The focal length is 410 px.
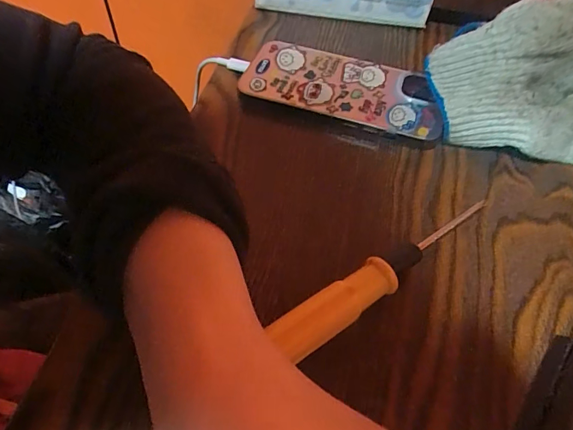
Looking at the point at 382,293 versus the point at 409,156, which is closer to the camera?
the point at 382,293

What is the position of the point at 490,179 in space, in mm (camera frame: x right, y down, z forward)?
(127, -22, 256)

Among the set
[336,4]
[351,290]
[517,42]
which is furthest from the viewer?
[336,4]

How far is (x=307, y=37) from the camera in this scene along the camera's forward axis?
340 millimetres

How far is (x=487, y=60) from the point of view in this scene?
0.24 metres

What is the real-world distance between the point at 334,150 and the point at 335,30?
137mm

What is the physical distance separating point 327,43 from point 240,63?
0.273ft

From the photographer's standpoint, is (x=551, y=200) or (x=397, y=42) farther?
(x=397, y=42)

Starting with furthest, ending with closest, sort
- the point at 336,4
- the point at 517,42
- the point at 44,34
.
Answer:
the point at 336,4, the point at 517,42, the point at 44,34

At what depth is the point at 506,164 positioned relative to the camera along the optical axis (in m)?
0.26

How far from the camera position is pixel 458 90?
0.25m

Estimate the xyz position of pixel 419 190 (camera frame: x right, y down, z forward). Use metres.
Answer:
(0.081, -0.015, 0.250)

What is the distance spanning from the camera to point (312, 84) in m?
0.28

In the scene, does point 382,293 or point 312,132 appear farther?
point 312,132

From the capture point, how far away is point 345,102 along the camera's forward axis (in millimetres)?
275

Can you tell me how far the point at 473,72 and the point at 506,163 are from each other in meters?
0.06

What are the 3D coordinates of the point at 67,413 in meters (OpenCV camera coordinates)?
(-0.091, 0.082, 0.170)

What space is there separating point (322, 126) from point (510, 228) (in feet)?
0.43

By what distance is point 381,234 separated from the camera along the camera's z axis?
231 millimetres

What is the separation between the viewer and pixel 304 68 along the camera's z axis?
29.0 cm

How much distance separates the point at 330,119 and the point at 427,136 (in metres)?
0.06

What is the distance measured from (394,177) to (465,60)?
0.08m

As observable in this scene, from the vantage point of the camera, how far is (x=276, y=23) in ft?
1.10
